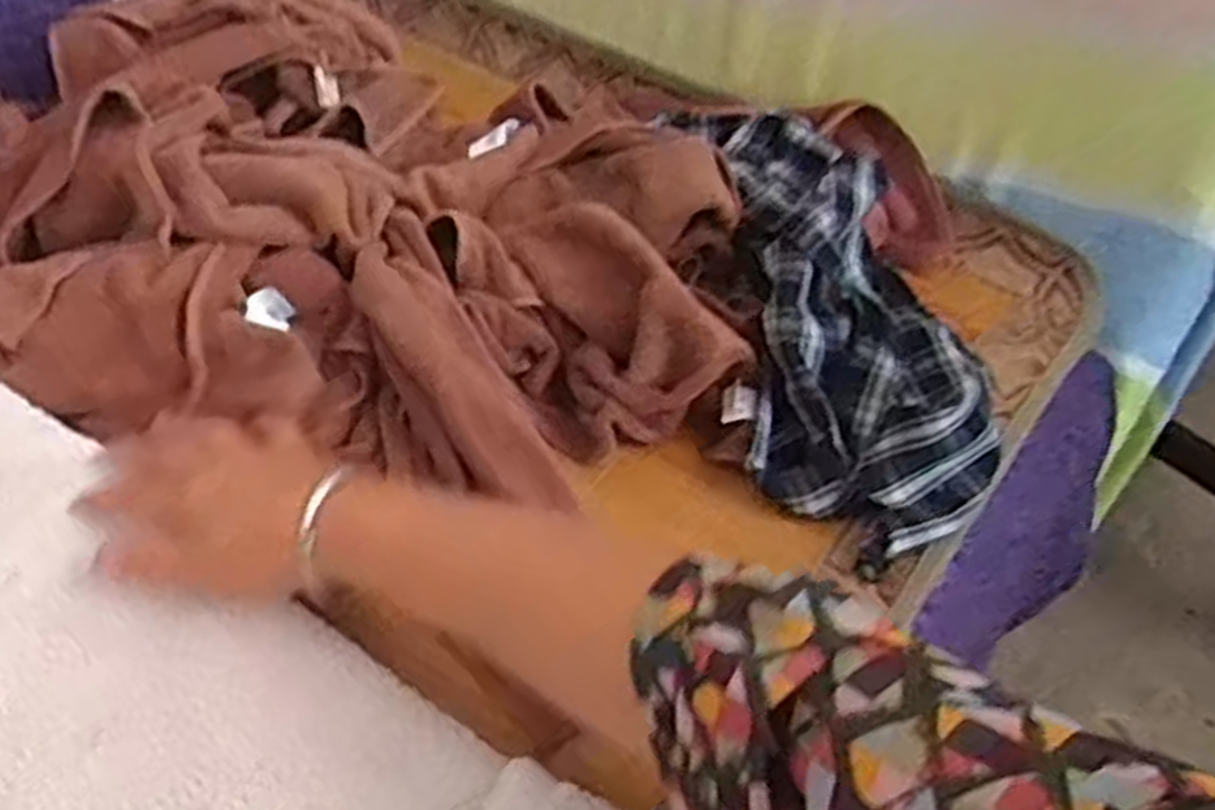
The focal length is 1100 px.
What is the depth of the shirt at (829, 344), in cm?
62.4
